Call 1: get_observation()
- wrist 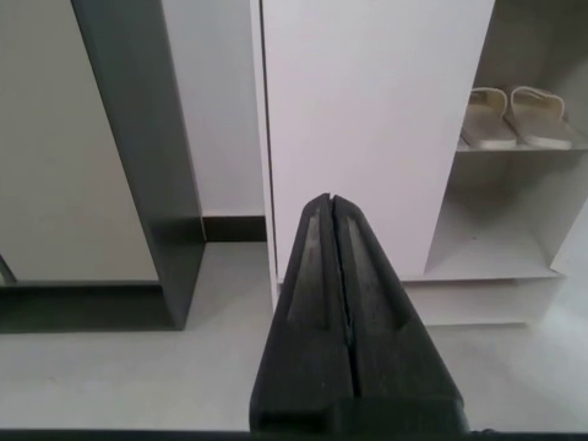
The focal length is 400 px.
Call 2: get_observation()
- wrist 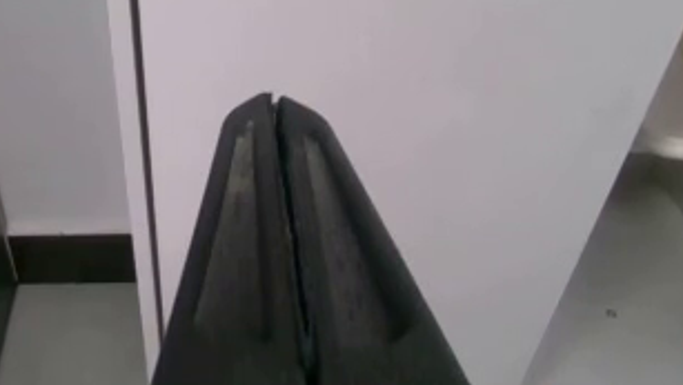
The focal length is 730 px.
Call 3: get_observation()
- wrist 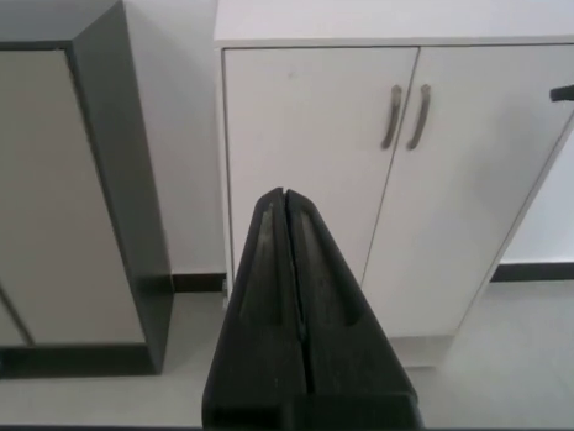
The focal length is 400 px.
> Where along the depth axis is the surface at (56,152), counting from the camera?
54.1 cm
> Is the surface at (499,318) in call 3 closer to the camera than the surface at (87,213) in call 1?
no
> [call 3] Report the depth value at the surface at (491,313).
112.1 cm
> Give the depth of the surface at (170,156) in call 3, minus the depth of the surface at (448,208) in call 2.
46.7 cm
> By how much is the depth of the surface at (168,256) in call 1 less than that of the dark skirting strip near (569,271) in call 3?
56.2 cm
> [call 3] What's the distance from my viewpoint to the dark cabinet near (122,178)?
65.6 cm
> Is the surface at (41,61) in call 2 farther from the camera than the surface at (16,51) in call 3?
yes
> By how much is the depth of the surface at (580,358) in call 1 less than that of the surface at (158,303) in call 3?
21.1 cm
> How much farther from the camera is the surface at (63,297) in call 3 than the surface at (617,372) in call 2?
12.0 cm
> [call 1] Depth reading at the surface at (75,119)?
48.7 cm
